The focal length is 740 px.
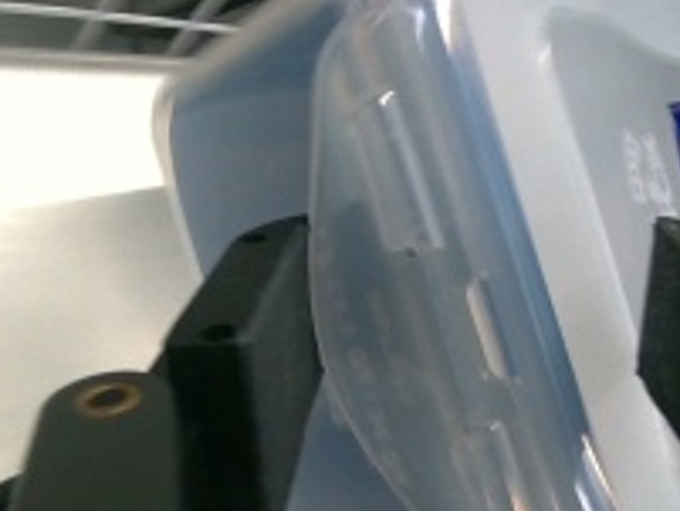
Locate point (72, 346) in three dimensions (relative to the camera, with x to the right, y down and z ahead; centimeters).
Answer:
(-11.5, 4.1, 33.7)

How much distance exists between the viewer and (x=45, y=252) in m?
0.352

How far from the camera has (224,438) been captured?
0.282 feet

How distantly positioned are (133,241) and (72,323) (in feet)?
0.180

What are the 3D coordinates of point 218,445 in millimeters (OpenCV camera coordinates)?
(-14, 22, 86)

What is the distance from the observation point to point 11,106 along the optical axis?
0.381 meters

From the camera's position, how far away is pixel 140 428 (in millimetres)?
73

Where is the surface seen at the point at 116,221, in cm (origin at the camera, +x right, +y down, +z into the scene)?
(-10.8, -1.6, 37.9)

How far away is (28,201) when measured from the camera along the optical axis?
1.183 ft

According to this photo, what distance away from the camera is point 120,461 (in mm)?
68

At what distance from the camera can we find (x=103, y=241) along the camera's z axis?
0.369 meters

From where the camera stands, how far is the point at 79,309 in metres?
0.345

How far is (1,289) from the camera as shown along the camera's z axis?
0.334 metres
